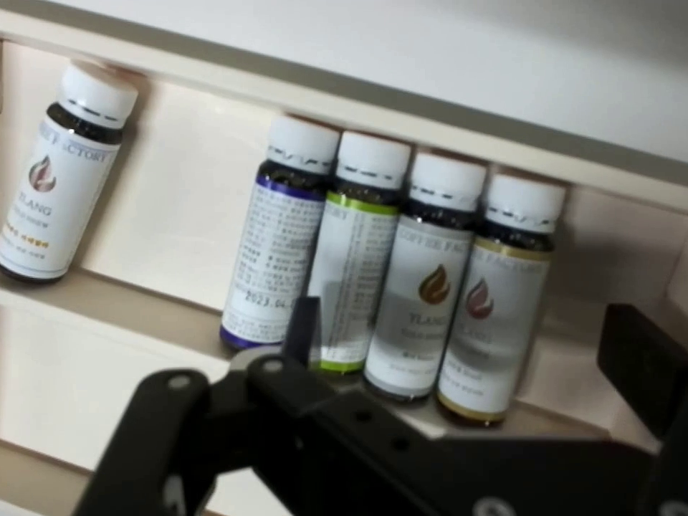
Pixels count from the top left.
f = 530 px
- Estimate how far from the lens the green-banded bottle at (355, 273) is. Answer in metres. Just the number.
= 0.170
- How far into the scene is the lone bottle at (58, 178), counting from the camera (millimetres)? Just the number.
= 184
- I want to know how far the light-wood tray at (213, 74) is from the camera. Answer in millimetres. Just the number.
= 167
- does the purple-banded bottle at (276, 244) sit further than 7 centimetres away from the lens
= Yes
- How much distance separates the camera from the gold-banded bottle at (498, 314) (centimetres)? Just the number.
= 16.4
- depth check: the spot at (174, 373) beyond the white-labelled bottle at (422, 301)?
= No
